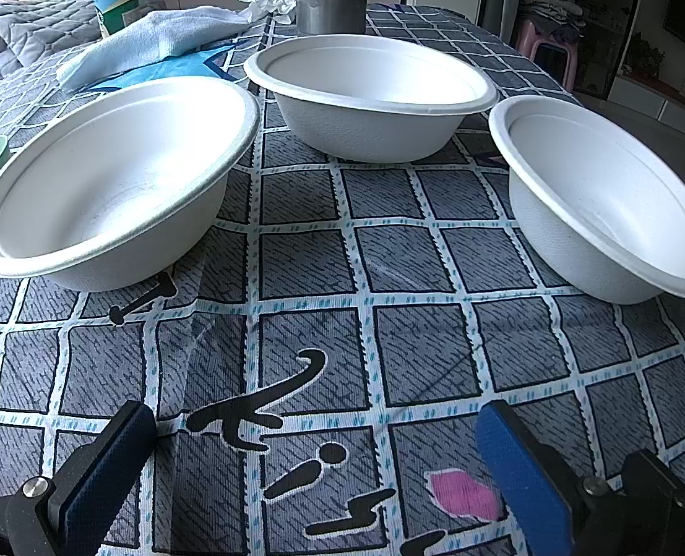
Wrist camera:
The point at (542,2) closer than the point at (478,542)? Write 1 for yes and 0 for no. 0
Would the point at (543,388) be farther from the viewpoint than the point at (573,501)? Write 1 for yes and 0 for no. 1
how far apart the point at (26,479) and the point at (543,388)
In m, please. 0.22
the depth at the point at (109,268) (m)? 0.13
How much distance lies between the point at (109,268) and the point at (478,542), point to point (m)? 0.17
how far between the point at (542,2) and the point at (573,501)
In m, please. 1.88
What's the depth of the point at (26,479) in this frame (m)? 0.10
